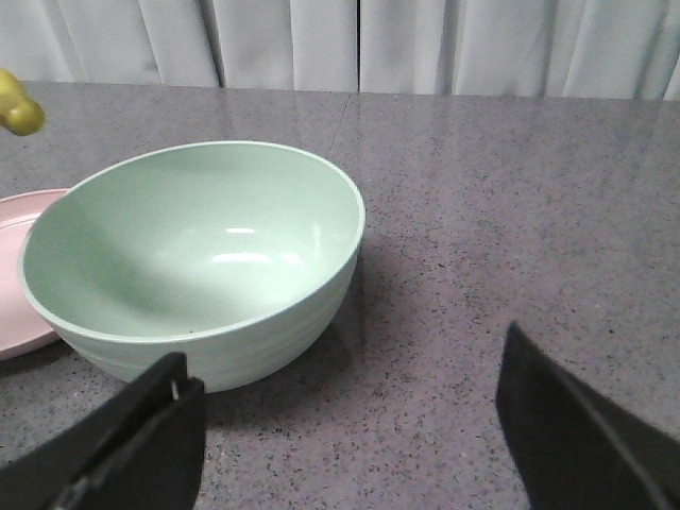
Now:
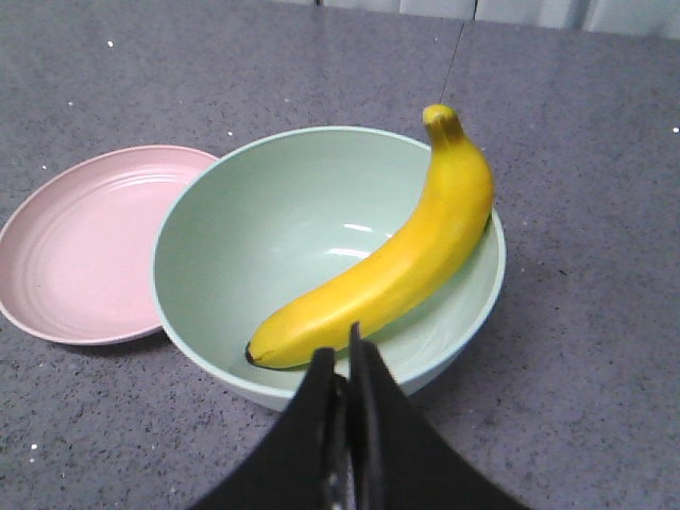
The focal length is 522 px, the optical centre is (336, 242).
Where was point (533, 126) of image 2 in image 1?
[412, 162]
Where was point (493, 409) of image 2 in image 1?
[382, 382]
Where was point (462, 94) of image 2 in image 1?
[350, 142]
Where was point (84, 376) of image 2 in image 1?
out of view
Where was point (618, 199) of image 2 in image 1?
[487, 208]
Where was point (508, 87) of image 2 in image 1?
[389, 136]
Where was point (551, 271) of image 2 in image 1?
[431, 265]
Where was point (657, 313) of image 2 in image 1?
[525, 290]
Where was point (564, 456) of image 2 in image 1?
[449, 413]
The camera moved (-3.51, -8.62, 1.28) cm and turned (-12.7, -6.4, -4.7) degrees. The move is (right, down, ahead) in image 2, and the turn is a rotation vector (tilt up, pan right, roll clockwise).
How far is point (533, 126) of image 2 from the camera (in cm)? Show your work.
Match in image 1: (412, 162)
Lens distortion: small
Without the rotation = (412, 162) rotated by (12.7, 6.4, 4.7) degrees = (492, 43)
Parallax in y = 43 - 126 = -83 px
Pixels from centre = 43 - 242 = -199 px
Depth = (focal length * move down - pixels from centre * move ahead) / parallax = (522 * (-8.62) - (-199) * 1.28) / (-83) = (-4499.64 - (-254.72)) / (-83) = -4244.92 / (-83) = 51.1 cm
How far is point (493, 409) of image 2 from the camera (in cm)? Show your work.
Match in image 1: (382, 382)
Lens distortion: small
Without the rotation = (382, 382) rotated by (12.7, 6.4, 4.7) degrees = (432, 270)
Parallax in y = 270 - 409 = -139 px
Pixels from centre = 270 - 242 = 28 px
Depth = (focal length * move down - pixels from centre * move ahead) / parallax = (522 * (-8.62) - 28 * 1.28) / (-139) = (-4499.64 - 35.84) / (-139) = -4535.48 / (-139) = 32.6 cm
